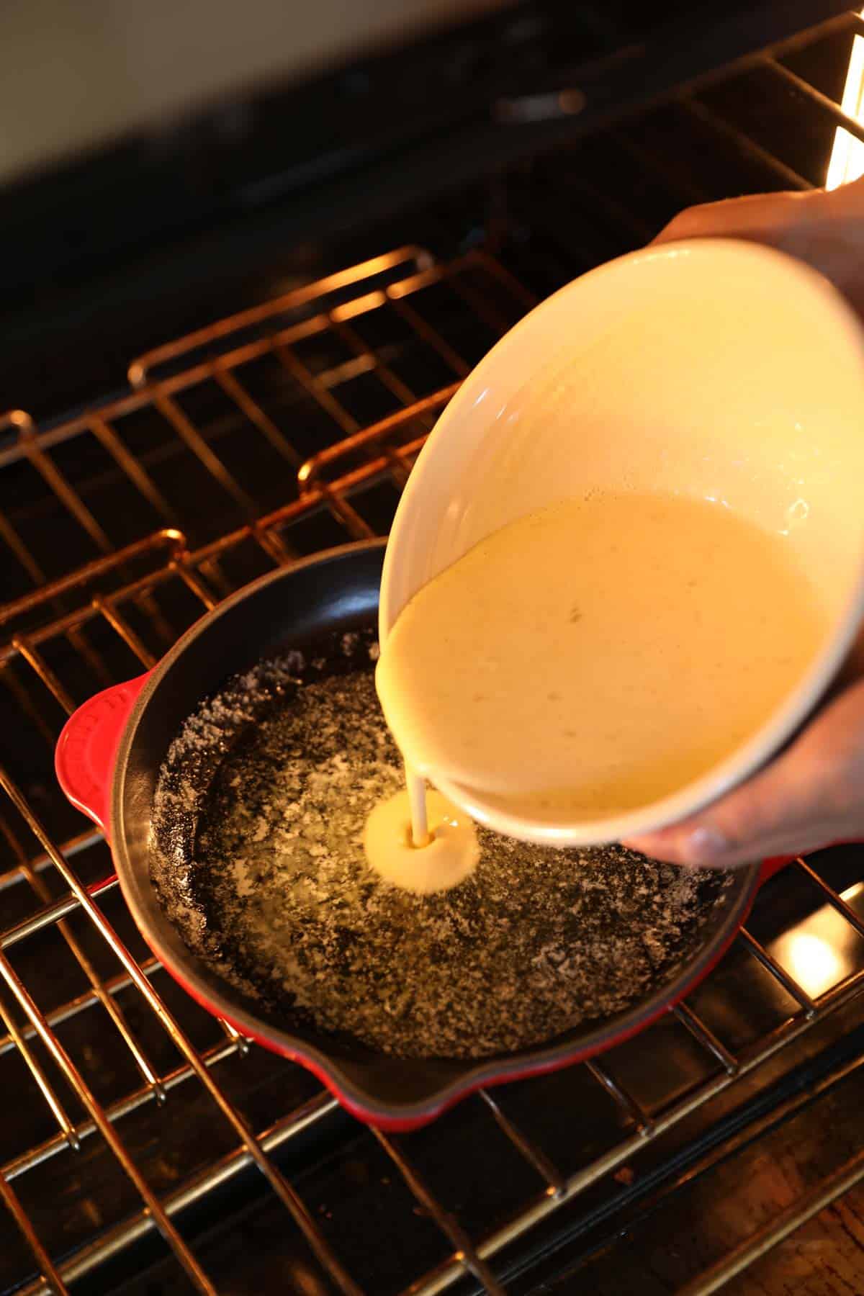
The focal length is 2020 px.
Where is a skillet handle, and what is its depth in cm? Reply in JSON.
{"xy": [95, 748], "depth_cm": 81.6}
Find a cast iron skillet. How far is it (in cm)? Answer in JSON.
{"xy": [123, 810], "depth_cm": 78.4}
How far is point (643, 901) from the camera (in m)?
0.785
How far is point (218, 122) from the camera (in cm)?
58.4
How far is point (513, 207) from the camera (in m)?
1.063
